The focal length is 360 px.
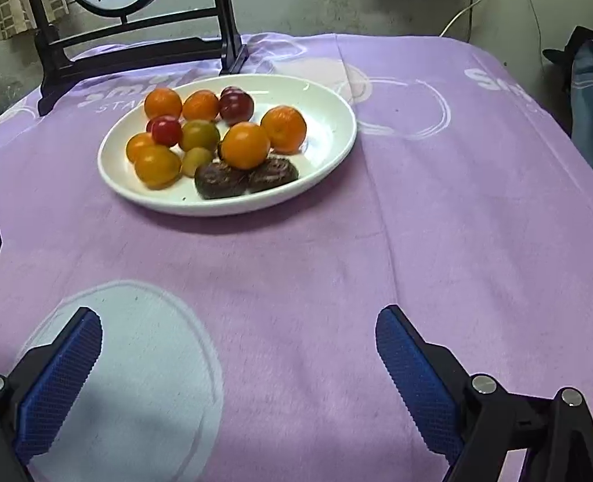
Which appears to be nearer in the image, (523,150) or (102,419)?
(102,419)

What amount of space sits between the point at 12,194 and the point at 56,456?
0.315m

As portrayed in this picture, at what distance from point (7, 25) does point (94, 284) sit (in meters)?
1.166

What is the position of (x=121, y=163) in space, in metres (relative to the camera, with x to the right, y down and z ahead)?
(-0.173, -0.076, 0.319)

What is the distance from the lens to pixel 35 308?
0.221 meters

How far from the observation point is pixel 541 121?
371 mm

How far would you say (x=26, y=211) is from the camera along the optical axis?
0.979 feet

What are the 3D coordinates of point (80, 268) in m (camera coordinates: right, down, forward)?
(-0.172, 0.025, 0.249)

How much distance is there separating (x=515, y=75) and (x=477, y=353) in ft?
4.095

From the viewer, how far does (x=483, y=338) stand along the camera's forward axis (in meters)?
0.199

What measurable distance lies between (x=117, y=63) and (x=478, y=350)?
62.8 cm

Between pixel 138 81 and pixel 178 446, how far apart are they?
1.778ft

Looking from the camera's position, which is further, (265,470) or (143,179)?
(143,179)

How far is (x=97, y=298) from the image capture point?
0.758ft

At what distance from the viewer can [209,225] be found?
0.918 ft

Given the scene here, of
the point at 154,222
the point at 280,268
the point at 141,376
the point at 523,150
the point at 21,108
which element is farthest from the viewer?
the point at 21,108

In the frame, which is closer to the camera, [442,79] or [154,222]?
[154,222]

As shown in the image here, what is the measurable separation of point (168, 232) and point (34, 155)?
0.911ft

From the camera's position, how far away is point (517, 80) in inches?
40.36

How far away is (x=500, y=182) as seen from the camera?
0.292 metres

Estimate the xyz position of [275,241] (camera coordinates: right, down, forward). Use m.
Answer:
(-0.015, 0.000, 0.268)

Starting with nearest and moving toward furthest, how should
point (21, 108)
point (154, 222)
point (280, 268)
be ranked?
point (280, 268)
point (154, 222)
point (21, 108)

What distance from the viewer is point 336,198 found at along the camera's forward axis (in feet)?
0.975
